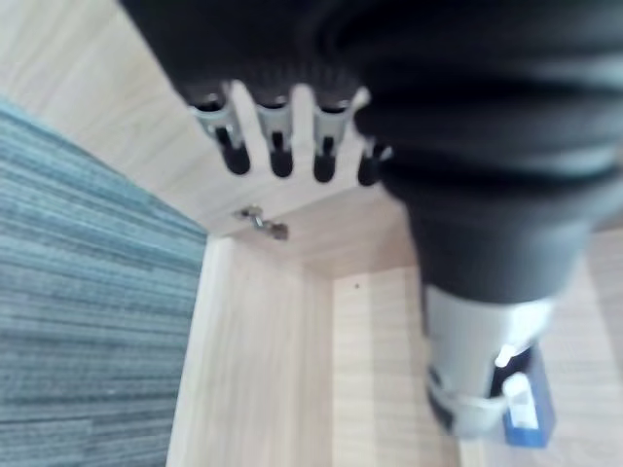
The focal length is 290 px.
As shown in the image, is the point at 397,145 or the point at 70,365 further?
the point at 70,365

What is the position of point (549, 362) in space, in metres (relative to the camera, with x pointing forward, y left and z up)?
(0.479, -0.379, -0.200)

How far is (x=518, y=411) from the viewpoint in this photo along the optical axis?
32.4 cm

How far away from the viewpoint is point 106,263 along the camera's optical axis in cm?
44.9

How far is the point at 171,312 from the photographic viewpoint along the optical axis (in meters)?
0.511

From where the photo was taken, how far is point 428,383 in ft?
0.400

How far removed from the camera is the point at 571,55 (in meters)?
0.041

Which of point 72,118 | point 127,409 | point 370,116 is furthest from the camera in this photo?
point 127,409

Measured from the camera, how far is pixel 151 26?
0.206ft

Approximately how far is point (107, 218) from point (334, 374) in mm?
565

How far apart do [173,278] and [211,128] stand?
1.571 feet

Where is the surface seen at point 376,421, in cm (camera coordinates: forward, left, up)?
(61.1, -12.1, -37.7)

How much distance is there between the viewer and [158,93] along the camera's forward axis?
306 mm

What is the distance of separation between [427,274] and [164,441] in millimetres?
556

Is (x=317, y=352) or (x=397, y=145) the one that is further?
(x=317, y=352)

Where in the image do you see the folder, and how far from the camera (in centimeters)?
[530, 413], 31.8 centimeters

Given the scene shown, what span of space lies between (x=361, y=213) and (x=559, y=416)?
0.443 metres

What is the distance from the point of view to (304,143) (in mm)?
332
